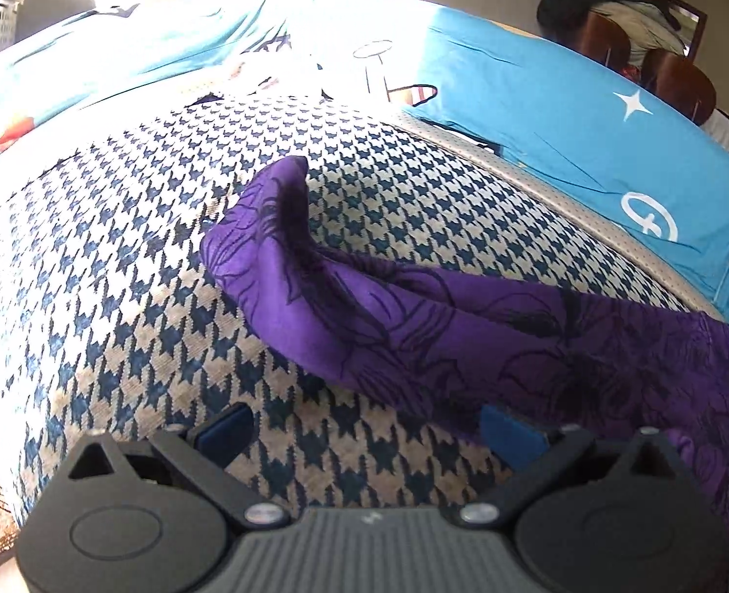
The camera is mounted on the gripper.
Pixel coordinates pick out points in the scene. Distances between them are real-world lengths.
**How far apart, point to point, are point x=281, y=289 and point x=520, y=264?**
19.3 centimetres

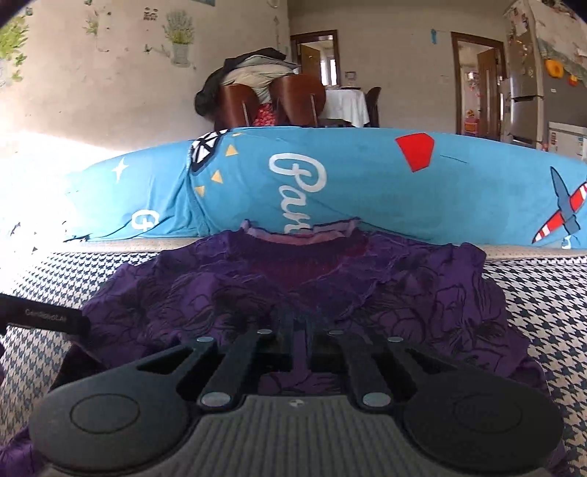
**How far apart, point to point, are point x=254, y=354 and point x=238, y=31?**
259.7 centimetres

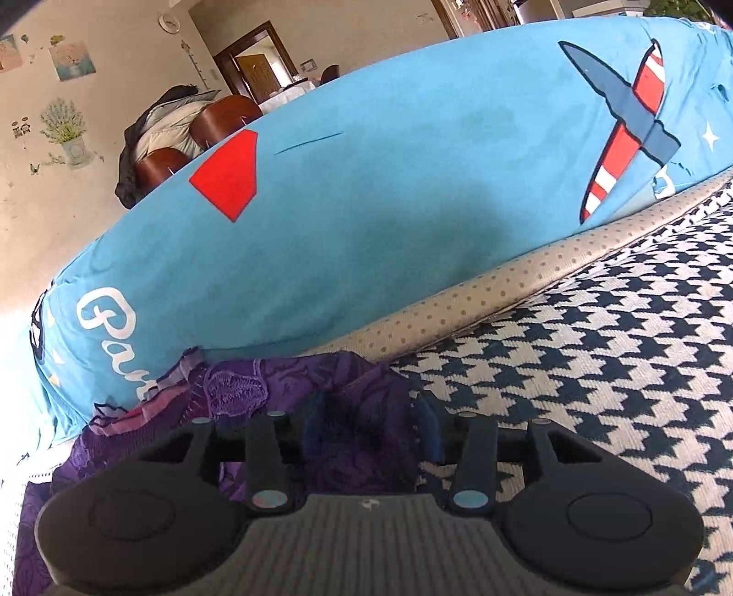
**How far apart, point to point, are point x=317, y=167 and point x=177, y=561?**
21.3 centimetres

